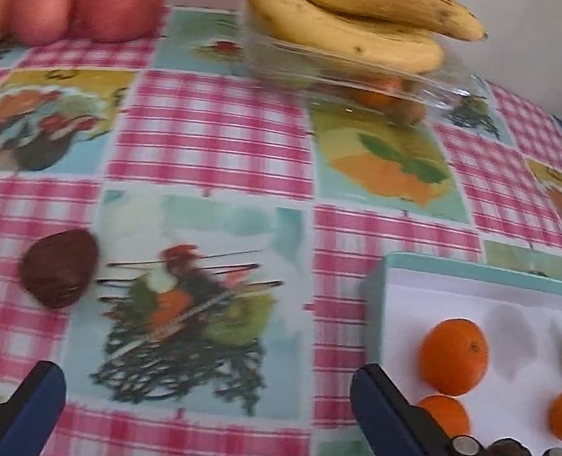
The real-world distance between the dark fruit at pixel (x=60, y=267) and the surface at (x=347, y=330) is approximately 13cm.
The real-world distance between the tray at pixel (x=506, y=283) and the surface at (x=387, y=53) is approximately 16cm.
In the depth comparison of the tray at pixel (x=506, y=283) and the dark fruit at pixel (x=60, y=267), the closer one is the dark fruit.
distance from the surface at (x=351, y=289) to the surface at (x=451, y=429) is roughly 9cm
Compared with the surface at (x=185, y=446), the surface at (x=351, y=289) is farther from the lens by 6cm.
